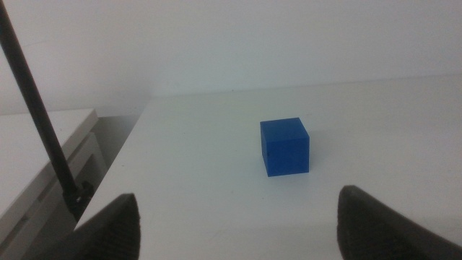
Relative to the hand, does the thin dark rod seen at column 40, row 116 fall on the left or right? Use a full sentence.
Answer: With the gripper as reference, the thin dark rod seen at column 40, row 116 sits to the left.
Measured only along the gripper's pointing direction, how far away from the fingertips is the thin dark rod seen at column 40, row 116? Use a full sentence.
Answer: The forward offset of the thin dark rod seen at column 40, row 116 from the gripper's fingertips along the gripper's pointing direction is 32.4 centimeters.
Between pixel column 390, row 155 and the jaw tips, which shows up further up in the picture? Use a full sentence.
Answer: In the picture, pixel column 390, row 155 appears further up.
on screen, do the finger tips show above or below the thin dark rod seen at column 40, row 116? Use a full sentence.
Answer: In the picture, the finger tips are below the thin dark rod seen at column 40, row 116.
